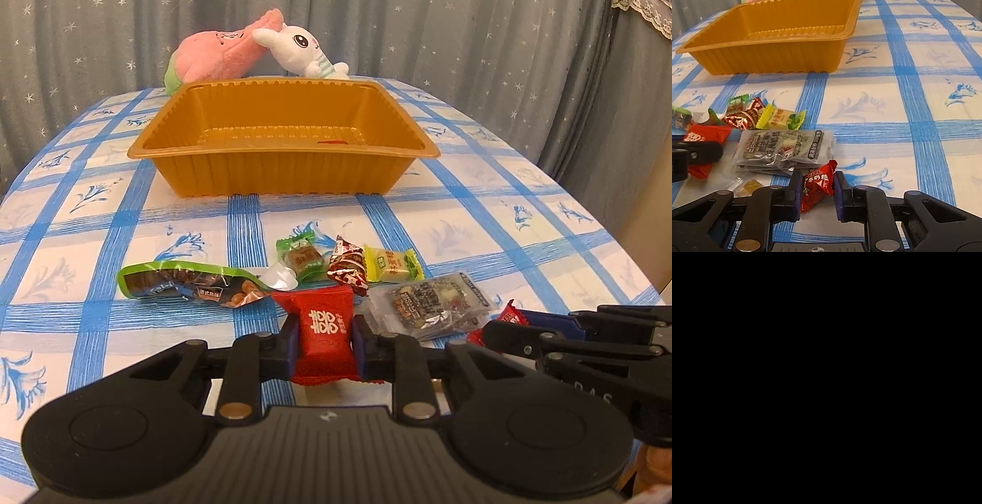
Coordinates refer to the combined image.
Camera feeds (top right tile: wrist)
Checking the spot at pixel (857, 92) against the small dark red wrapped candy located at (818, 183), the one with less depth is the small dark red wrapped candy located at (818, 183).
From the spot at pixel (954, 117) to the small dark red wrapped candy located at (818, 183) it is 15.8 centimetres.
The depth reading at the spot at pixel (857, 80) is 28.3 centimetres.
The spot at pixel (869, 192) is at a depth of 9.3 centimetres.
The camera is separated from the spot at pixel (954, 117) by 21.4 centimetres.
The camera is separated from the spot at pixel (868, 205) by 8.1 centimetres.
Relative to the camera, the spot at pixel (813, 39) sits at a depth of 24.5 centimetres.
